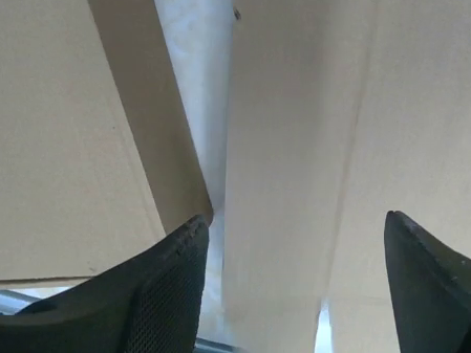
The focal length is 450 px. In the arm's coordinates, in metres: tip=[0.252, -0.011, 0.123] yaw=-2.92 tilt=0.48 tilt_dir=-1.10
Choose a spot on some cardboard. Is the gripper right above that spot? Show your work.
Cardboard: pixel (24, 175)
Going straight down, the gripper lands at: (324, 120)
Offset right in the picture ≈ -0.142 m
Offset up in the picture ≈ -0.015 m
Picture right, in the arm's axes = (cos(yaw), sin(yaw)) = (cos(-2.92), sin(-2.92)) = (-0.976, -0.220)
Picture up, in the arm's axes = (-sin(yaw), cos(yaw)) = (0.220, -0.976)
Move = offset right * picture right + offset up * picture up = -0.142 * (-0.976, -0.220) + (-0.015) * (0.220, -0.976) = (0.135, 0.046) m
New position = tip + move = (0.252, -0.011) + (0.135, 0.046) = (0.387, 0.035) m
Distance to move = sqrt(0.135^2 + 0.046^2) = 0.143 m
Lined up (within 0.02 m)? 0.143 >= 0.02, so no
